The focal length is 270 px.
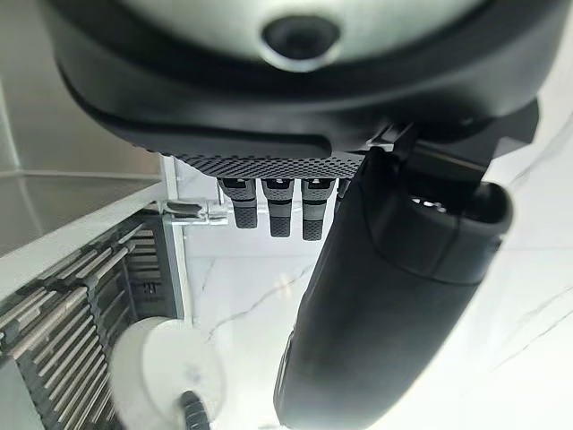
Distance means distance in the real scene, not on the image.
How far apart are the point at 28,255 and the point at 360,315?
0.20 metres

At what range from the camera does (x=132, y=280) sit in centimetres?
44.8

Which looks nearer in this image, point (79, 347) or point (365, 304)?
point (365, 304)

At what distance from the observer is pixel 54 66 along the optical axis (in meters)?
0.37

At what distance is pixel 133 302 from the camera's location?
0.46m

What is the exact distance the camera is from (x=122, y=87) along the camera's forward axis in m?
0.06

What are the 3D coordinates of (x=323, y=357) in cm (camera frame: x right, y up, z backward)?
(0.7, -3.9, -8.2)

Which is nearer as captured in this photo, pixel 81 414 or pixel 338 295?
pixel 338 295

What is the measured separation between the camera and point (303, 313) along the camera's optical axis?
0.09 metres

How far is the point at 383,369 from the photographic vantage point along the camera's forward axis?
3.05 inches

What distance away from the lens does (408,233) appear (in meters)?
0.06

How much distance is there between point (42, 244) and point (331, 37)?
0.21 meters

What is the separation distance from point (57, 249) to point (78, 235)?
0.03m

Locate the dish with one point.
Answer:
[166, 373]

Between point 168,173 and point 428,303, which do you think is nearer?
point 428,303

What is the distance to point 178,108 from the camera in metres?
0.06

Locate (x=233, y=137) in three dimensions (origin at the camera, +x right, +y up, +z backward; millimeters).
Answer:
(-16, 22, -67)

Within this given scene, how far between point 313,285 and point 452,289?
0.04 m
